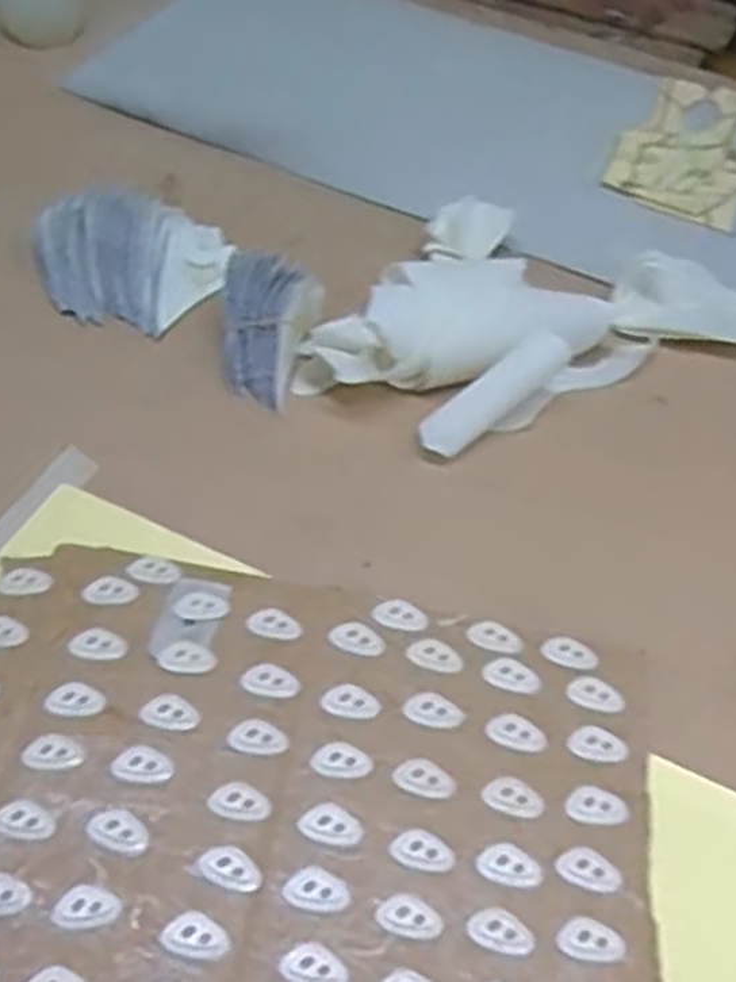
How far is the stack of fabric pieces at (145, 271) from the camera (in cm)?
64.4
